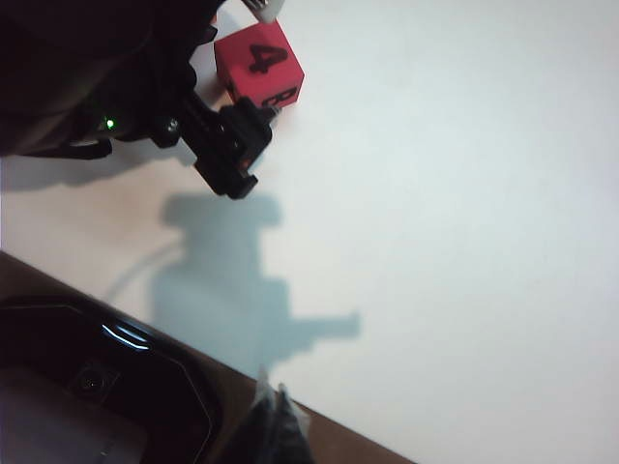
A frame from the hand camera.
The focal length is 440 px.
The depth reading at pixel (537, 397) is 39.4cm.
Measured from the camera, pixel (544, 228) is 41.1cm away.
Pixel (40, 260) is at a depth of 33.5cm.
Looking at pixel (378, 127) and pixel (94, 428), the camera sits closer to pixel (378, 127).
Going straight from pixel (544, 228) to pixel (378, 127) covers 18.2cm.
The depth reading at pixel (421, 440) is 37.3cm.
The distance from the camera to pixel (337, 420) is 36.3cm.
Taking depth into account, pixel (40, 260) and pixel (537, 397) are 43.0cm apart.
